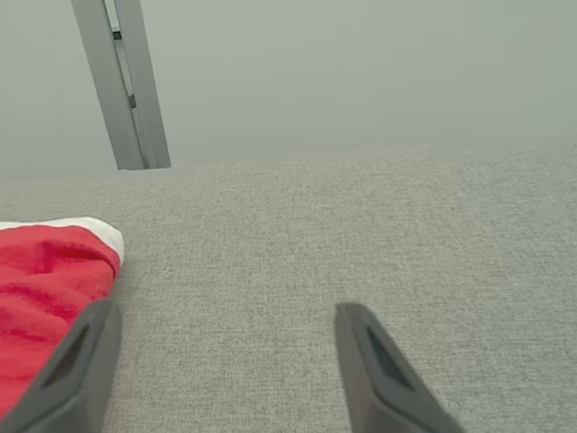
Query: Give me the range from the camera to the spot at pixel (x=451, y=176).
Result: Estimated at 38.8 cm.
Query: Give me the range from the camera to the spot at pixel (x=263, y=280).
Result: Estimated at 28.1 cm.
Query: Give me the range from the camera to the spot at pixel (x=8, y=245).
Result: Estimated at 24.1 cm.
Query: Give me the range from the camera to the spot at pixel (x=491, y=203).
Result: Estimated at 34.7 cm.
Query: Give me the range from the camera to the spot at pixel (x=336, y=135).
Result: Estimated at 74.8 cm.
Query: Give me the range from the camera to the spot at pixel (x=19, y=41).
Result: Estimated at 66.2 cm.
